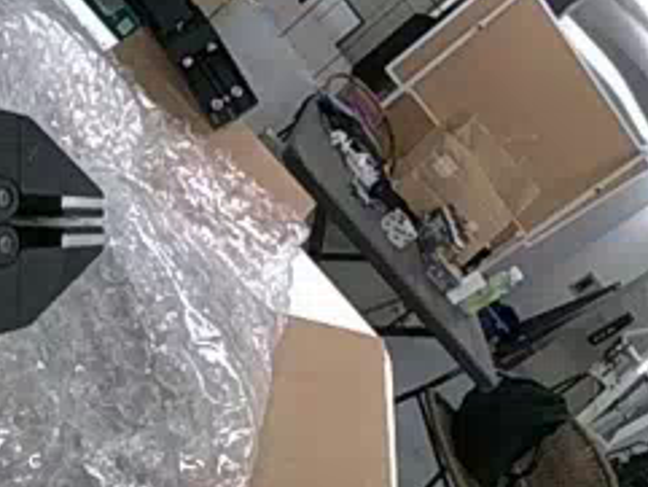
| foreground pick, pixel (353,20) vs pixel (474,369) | Pixel (474,369) |
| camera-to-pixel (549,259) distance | 4.6 m |
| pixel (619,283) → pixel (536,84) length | 2.2 m |
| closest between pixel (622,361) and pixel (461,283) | Pixel (461,283) |
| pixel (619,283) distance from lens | 4.5 m |
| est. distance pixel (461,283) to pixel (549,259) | 3.4 m |
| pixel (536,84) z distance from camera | 3.1 m |
